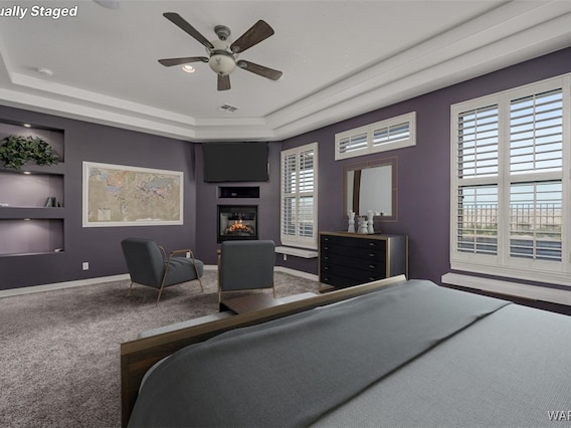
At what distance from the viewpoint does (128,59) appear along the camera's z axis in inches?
130

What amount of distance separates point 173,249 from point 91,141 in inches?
97.4

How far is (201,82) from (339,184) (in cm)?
270

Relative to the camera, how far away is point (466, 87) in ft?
10.5

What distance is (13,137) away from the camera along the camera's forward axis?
3.91 meters

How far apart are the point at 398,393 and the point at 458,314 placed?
2.68 feet

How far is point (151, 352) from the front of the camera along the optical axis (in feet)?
3.56

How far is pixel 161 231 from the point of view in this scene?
215 inches

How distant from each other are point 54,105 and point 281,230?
4.36 meters

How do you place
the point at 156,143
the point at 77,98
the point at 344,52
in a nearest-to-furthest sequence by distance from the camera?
1. the point at 344,52
2. the point at 77,98
3. the point at 156,143

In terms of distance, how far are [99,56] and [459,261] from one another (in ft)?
16.5

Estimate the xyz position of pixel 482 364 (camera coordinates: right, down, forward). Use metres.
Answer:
(0.74, 0.57, 1.02)

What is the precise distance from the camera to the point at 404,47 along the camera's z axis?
3.12 metres

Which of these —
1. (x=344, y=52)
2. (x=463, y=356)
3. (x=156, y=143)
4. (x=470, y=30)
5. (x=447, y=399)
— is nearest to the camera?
(x=447, y=399)

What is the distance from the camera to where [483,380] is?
920 millimetres

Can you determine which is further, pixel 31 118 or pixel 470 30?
pixel 31 118

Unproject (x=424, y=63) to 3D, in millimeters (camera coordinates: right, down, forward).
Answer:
(1625, -1757, 3155)

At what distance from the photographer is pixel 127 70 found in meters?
3.57

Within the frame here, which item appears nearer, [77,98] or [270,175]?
[77,98]

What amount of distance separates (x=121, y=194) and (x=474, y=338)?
215 inches

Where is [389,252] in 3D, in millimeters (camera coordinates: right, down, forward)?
(1310, 489, 3399)

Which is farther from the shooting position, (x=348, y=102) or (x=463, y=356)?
(x=348, y=102)

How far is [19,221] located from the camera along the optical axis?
417cm
